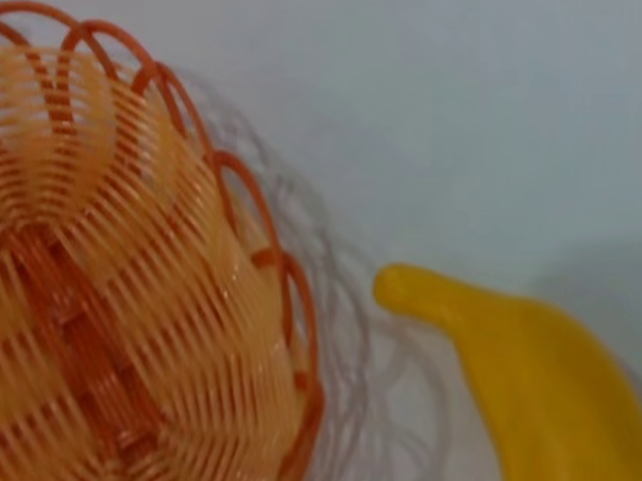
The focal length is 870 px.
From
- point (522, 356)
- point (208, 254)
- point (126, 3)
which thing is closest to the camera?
point (522, 356)

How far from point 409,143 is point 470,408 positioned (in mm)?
82

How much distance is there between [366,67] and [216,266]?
8.0 centimetres

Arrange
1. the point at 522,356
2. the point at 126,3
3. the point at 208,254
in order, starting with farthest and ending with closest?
the point at 126,3
the point at 208,254
the point at 522,356

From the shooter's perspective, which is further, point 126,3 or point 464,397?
point 126,3

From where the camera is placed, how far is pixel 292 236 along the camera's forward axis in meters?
0.256

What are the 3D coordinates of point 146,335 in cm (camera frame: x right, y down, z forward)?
(-4.8, 2.7, 24.8)

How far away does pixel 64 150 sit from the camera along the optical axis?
0.272 metres

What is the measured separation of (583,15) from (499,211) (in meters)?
0.071

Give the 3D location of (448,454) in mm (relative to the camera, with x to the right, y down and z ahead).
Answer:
(33, 55, 222)

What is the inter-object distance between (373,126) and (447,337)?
71mm

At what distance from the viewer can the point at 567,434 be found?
190 millimetres

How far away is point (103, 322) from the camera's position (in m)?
0.253

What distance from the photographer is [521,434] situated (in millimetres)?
195

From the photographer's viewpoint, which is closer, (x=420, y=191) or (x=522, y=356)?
(x=522, y=356)

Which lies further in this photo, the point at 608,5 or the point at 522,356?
the point at 608,5

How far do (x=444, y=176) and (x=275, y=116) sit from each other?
58 millimetres

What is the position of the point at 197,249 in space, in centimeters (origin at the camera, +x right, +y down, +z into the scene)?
(-3.5, 0.3, 25.5)

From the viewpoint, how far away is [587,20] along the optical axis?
0.871 feet

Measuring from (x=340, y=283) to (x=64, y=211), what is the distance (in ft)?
0.285

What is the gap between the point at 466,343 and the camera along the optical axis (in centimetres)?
20.9

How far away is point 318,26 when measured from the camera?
28.6 centimetres

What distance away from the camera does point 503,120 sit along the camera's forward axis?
0.257 m
